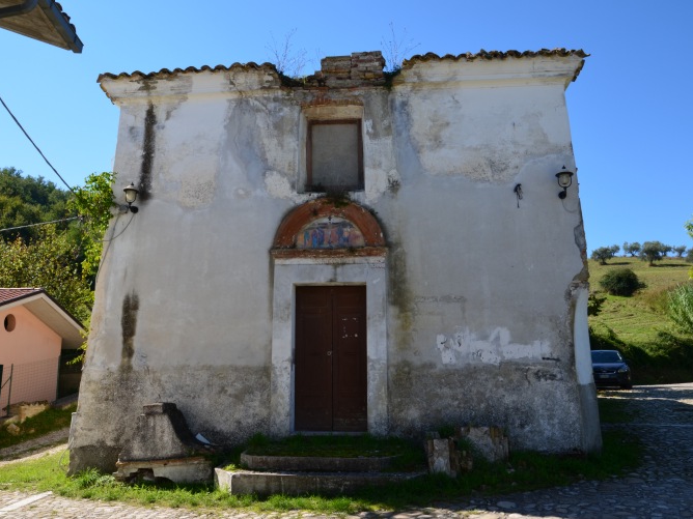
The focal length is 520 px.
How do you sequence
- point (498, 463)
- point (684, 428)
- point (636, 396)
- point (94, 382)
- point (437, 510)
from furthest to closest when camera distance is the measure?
1. point (636, 396)
2. point (684, 428)
3. point (94, 382)
4. point (498, 463)
5. point (437, 510)

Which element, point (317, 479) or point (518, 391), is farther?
point (518, 391)

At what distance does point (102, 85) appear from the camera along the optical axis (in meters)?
8.63

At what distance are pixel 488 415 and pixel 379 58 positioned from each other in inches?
229

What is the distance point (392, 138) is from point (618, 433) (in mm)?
6259

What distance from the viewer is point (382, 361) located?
7463 millimetres

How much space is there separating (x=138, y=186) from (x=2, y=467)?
565 centimetres

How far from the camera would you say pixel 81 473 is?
7.35m

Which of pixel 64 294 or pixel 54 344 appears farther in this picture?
pixel 64 294

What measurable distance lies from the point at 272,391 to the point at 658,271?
56.6 metres

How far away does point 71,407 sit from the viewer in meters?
14.8

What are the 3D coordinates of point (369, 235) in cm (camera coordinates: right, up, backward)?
(35, 36, -783)

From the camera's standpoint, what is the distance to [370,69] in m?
8.39

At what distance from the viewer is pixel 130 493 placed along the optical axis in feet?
20.9

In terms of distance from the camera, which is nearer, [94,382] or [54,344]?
[94,382]

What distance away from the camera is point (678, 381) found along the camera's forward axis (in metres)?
23.5

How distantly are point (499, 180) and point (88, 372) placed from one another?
6938mm

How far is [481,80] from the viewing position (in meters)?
8.19

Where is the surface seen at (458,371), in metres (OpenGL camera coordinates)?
(1.60, -1.61, -7.43)

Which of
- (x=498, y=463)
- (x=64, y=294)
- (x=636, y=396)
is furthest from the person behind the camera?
(x=64, y=294)

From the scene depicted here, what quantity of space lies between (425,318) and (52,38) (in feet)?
18.6

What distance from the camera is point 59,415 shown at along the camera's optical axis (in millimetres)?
14108

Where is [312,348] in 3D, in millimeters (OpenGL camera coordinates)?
(-517, -1365, -7886)
